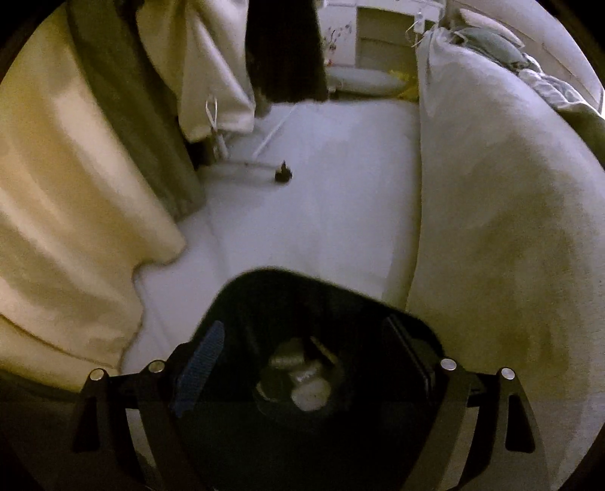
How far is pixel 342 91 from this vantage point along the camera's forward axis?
943 mm

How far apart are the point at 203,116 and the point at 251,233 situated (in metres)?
0.316

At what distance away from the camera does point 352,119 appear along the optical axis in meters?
0.826

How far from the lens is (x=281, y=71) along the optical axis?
32.6 centimetres

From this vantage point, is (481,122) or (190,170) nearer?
(481,122)

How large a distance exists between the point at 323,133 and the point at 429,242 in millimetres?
609

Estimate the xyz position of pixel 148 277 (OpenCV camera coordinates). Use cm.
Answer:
(-41.9, 6.2, 52.6)

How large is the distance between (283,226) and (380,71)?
46.07 inches

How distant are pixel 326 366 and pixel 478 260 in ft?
1.006

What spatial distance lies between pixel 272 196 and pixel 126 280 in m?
0.458

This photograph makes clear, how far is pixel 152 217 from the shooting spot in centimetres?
41.7

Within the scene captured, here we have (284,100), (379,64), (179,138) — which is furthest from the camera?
(379,64)

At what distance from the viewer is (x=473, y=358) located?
0.461 ft

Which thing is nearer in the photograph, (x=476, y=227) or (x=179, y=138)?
(x=476, y=227)

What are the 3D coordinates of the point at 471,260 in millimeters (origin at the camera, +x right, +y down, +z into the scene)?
(183, 6, 203)

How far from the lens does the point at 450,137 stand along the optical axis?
362 mm

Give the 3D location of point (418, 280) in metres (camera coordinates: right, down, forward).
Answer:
(0.197, 0.043, 0.360)

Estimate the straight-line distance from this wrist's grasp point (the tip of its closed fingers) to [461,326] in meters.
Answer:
0.163

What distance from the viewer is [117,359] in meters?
0.401

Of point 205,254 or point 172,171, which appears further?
point 205,254

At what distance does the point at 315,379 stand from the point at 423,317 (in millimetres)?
219

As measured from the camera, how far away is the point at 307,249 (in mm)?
541

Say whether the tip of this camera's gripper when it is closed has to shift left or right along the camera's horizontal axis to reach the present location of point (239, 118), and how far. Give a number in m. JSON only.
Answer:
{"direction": "left", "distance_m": 0.106}

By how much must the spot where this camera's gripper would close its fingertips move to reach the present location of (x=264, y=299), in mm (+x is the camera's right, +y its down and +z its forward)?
(-42, 11, 114)

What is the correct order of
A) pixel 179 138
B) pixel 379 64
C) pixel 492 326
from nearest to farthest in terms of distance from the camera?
pixel 492 326
pixel 179 138
pixel 379 64

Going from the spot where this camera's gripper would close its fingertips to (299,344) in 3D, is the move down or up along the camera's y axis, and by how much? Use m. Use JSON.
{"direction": "down", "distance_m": 0.129}

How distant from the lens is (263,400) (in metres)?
0.355
